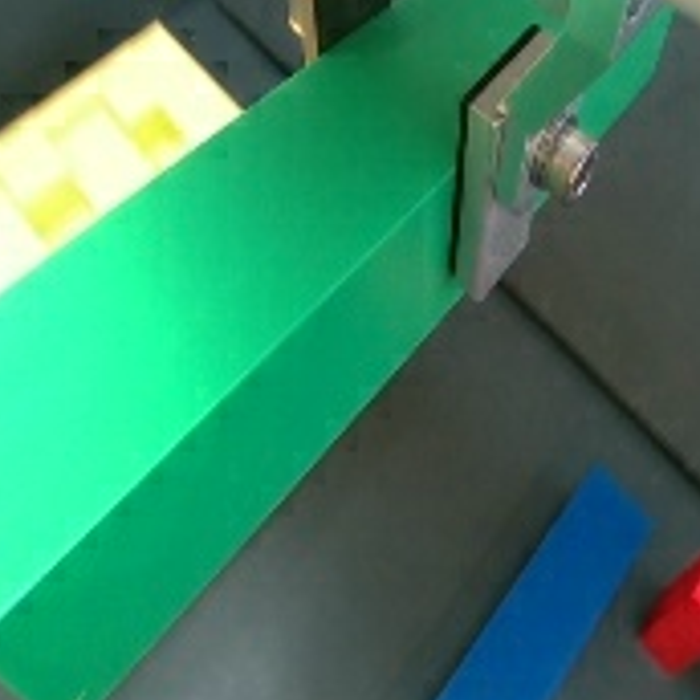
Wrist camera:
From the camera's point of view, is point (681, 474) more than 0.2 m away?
yes
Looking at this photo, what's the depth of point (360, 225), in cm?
12.8
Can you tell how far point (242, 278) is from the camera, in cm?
12.2
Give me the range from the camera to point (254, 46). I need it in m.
0.511
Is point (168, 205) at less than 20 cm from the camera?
yes
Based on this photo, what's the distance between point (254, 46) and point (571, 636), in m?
0.400
